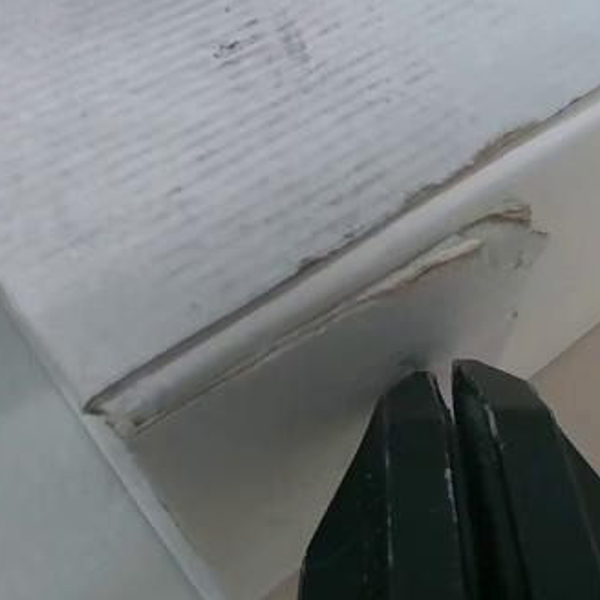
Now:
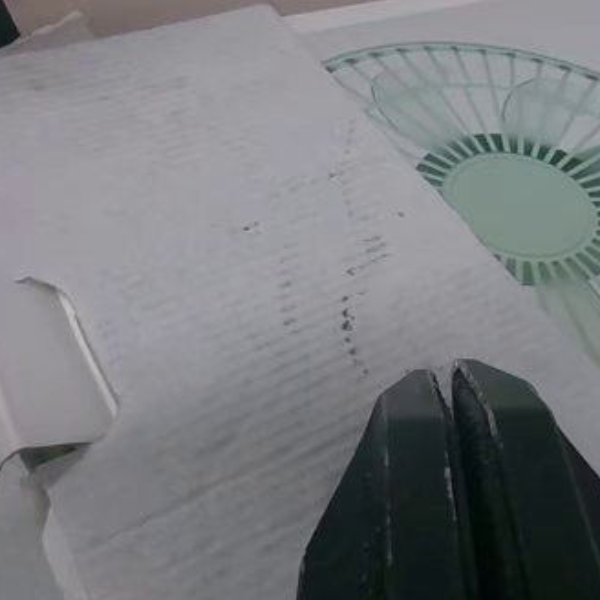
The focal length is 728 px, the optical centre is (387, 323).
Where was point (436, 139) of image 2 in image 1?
out of view
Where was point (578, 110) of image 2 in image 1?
out of view
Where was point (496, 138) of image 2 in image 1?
out of view
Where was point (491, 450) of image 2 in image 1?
on the gripper
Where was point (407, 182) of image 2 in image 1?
out of view
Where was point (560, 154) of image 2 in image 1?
out of view
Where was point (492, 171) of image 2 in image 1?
out of view
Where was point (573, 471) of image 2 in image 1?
on the gripper
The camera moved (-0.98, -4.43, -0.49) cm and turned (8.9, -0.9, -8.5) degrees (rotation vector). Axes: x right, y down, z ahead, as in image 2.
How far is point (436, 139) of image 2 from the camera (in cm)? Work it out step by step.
Match in image 1: out of view, so can't triangulate
Depth by eye ≈ 15.0 cm
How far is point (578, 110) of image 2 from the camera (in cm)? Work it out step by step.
Match in image 1: out of view, so can't triangulate
Depth by eye ≈ 16.3 cm
